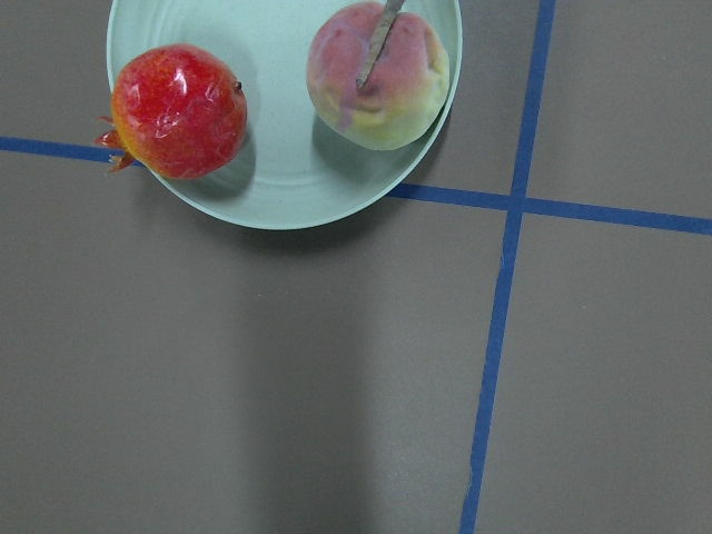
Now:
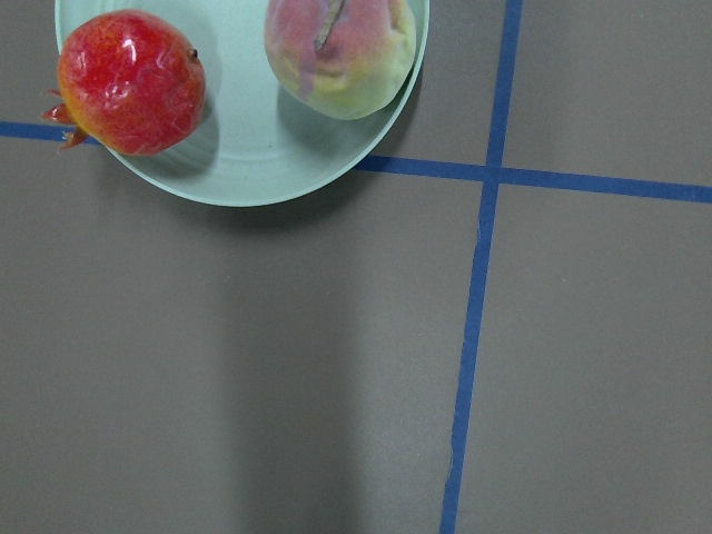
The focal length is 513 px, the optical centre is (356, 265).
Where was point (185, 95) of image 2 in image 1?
[229, 124]
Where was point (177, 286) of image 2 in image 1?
[210, 302]
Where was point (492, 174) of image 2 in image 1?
[516, 203]
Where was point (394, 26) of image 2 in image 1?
[431, 66]
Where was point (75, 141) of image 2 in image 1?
[122, 165]
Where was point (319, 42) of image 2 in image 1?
[361, 81]
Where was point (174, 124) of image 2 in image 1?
[217, 151]
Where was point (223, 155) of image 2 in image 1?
[258, 179]
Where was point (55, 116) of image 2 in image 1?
[105, 141]
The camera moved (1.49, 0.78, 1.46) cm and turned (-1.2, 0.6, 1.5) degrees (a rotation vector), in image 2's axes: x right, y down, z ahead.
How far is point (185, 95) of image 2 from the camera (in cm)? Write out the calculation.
Match in image 1: (229, 124)
Lens distortion: small
With the camera's turn undone = (229, 124) rotated by (1.2, -0.6, -1.5) degrees = (219, 115)
Disparity in x = 219 - 185 = 34 px
Pixels from centre = 219 - 356 = -137 px
Depth = (focal length * move right - pixels from centre * move ahead) / disparity = (513 * 1.49 - (-137) * 1.46) / 34 = (764.37 - (-200.02)) / 34 = 964.39 / 34 = 28.4 cm
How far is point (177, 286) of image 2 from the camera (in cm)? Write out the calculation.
Match in image 1: (210, 302)
Lens distortion: small
With the camera's turn undone = (210, 302) rotated by (1.2, -0.6, -1.5) degrees = (205, 295)
Disparity in x = 205 - 177 = 28 px
Pixels from centre = 205 - 356 = -151 px
Depth = (focal length * move right - pixels from centre * move ahead) / disparity = (513 * 1.49 - (-151) * 1.46) / 28 = (764.37 - (-220.46)) / 28 = 984.83 / 28 = 35.2 cm
